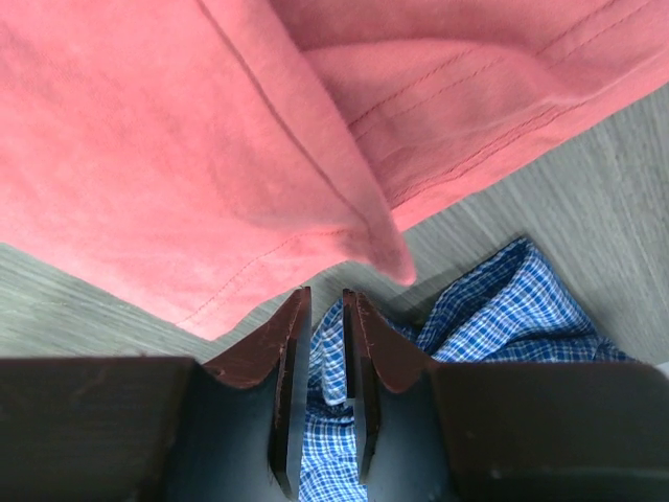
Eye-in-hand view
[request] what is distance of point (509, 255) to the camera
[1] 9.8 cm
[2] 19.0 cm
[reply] 2
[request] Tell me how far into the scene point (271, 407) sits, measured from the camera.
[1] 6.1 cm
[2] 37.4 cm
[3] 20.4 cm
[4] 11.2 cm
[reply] 1
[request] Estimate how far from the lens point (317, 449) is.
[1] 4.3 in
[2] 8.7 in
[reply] 2
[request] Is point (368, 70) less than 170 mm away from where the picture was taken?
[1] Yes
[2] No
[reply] 1
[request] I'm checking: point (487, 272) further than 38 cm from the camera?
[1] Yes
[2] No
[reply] 2
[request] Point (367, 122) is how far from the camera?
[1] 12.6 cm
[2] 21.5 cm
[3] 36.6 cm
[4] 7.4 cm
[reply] 1
